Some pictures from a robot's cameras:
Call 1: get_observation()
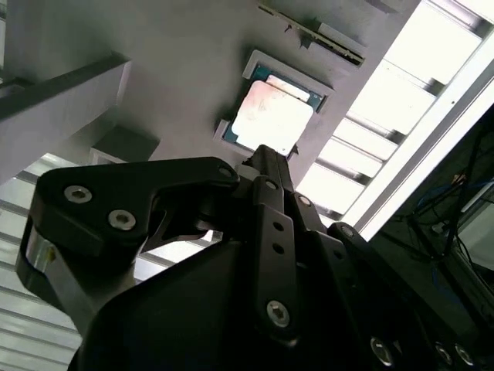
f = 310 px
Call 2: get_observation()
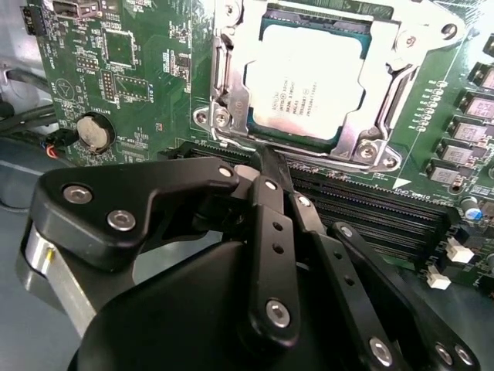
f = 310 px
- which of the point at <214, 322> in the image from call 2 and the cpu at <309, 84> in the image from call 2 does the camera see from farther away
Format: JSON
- {"value": "cpu at <309, 84> in the image from call 2"}
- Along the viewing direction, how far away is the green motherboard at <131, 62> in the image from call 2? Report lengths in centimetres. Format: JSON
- {"value_cm": 15.5}
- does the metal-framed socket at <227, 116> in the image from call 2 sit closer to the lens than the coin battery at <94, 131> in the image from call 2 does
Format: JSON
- {"value": true}
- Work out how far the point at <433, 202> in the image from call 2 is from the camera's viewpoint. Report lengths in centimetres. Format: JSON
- {"value_cm": 14.9}
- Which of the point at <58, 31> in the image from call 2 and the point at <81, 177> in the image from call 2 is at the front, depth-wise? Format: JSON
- {"value": "point at <81, 177> in the image from call 2"}
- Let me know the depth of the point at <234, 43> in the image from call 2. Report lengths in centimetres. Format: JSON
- {"value_cm": 12.9}
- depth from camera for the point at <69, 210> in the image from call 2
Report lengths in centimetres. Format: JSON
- {"value_cm": 6.8}
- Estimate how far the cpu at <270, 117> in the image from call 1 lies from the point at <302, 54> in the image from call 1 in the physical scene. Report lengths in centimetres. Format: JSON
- {"value_cm": 4.3}
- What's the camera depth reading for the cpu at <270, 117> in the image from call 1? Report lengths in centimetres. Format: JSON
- {"value_cm": 19.5}
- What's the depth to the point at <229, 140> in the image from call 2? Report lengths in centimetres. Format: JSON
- {"value_cm": 15.8}
